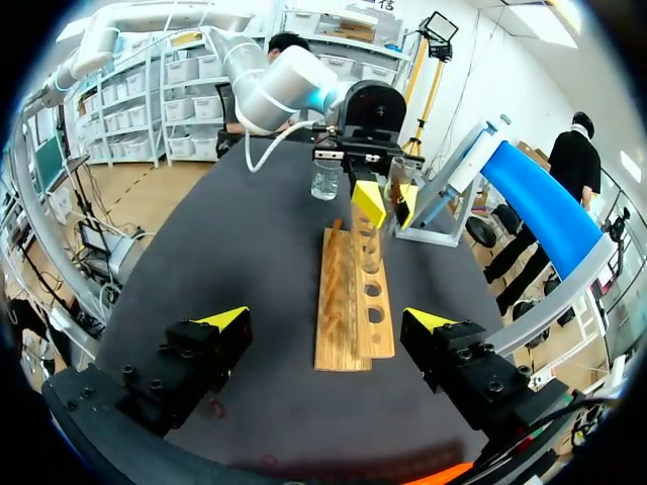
Q1. What is the depth value of point (x=297, y=370), in centimeters? Answer in JSON.
A1. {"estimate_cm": 21}

Q2. which one closer to camera, point (x=258, y=332) or point (x=165, y=110)? Answer in JSON.
A2. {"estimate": "point (x=258, y=332)"}

Q3. Say which is nearer to the lens: point (x=327, y=257) or point (x=401, y=132). Answer in JSON.
A3. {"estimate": "point (x=327, y=257)"}

Q4. Quick one: depth of point (x=464, y=125), in centimeters? Answer in JSON.
A4. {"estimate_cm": 197}

Q5. Report the point-to-point distance between point (x=401, y=132) and point (x=258, y=332). (in centimeters) Answer in JSON.
A5. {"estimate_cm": 245}

Q6. dist point (x=165, y=110) to point (x=297, y=370), in centimeters? Answer in JSON.
A6. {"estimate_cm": 250}

Q7. I'd like the distance from the camera to point (x=443, y=150). (in centimeters) Answer in JSON.
A7. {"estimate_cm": 223}

